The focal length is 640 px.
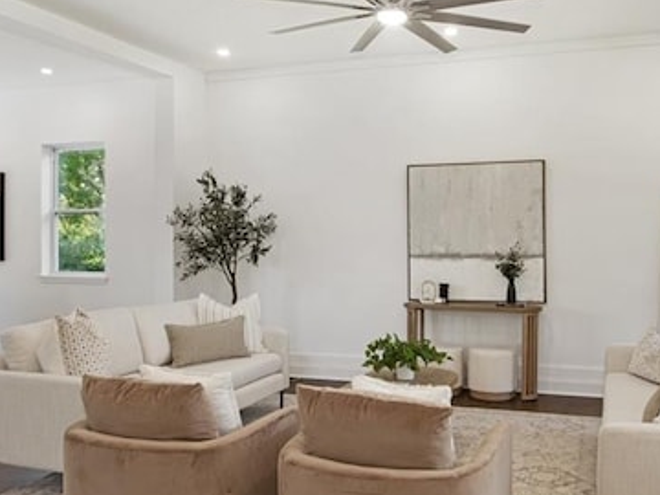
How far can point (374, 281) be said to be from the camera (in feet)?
20.7

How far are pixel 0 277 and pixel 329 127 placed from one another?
14.5 ft

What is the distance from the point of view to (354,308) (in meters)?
6.40

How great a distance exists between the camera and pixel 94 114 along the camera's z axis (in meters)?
7.54

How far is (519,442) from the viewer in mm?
4264

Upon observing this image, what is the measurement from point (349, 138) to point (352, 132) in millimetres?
66

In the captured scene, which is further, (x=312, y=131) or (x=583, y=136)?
(x=312, y=131)

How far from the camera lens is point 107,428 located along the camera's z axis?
261cm

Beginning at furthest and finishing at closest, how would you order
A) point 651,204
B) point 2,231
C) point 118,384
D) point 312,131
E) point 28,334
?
point 2,231
point 312,131
point 651,204
point 28,334
point 118,384

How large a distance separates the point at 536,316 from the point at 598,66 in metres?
2.28

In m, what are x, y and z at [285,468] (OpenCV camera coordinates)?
(-0.15, 0.77, 2.28)

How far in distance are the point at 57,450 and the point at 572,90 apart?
4783mm

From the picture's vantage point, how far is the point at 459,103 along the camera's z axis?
5.96 m

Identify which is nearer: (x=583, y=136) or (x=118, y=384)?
(x=118, y=384)

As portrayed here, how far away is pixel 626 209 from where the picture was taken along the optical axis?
5.35m

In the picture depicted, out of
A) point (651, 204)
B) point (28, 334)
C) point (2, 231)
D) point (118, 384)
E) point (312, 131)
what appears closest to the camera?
point (118, 384)

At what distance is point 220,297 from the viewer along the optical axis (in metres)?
7.02

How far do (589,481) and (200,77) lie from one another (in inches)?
215

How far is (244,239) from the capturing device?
20.9 feet

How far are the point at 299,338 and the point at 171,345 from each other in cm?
202

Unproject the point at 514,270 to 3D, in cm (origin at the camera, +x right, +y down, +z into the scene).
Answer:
(164, 20, 554)

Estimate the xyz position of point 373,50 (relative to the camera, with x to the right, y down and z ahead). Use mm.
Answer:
(421, -1869, 6042)

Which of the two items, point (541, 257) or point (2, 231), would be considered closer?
point (541, 257)
